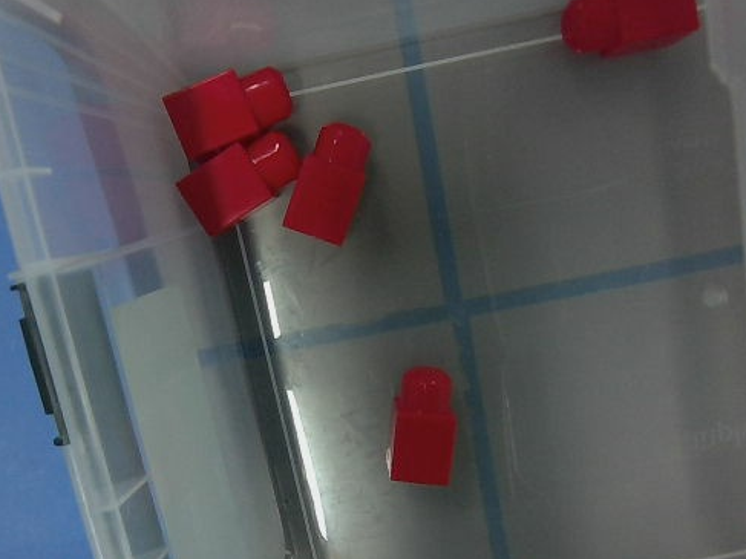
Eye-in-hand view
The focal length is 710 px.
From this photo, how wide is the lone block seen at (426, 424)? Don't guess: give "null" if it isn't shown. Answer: roughly 33 mm
